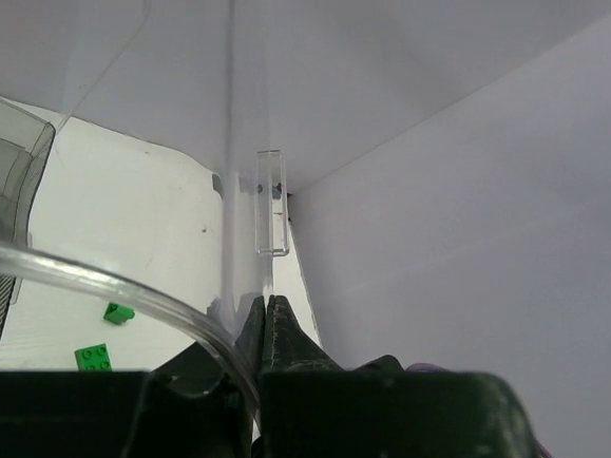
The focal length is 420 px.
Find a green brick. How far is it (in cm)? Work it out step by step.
Location: (93, 358)
Opposite edges: (77, 363), (108, 357)
Apparent size = √((108 − 77)² + (363 − 357)²) = 32 px
True size ≈ 3.2 cm
Depth = focal length × true size / apparent size = 420 × 3.2 / 32 = 42.0 cm
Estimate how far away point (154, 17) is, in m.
0.440
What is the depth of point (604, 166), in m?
0.569
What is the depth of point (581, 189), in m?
0.584
